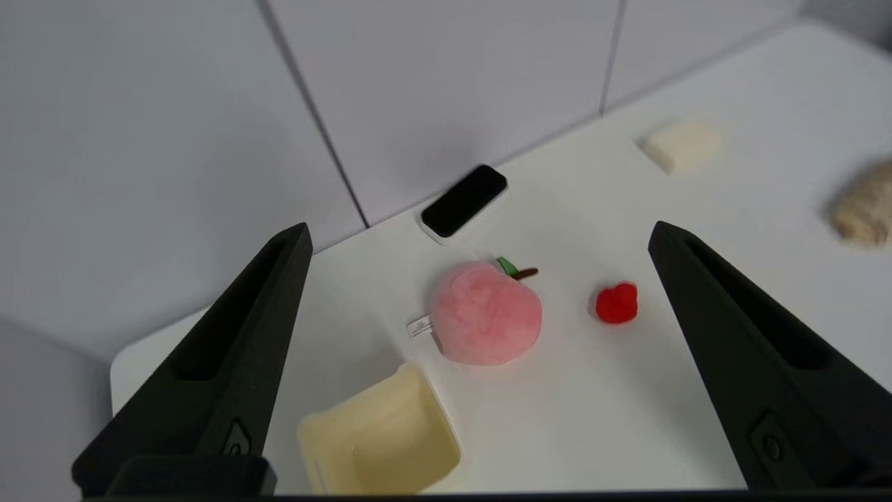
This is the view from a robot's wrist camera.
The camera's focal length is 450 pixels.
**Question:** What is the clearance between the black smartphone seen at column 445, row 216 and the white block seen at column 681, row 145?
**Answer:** Roughly 207 millimetres

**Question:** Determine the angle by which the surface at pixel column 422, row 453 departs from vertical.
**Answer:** Roughly 84°

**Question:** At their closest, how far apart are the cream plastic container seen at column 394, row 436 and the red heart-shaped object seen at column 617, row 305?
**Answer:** Roughly 209 millimetres

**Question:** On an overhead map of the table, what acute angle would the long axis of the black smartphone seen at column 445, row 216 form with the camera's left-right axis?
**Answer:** Roughly 43°

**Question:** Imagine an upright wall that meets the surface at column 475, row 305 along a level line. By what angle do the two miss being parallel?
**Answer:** Roughly 72°

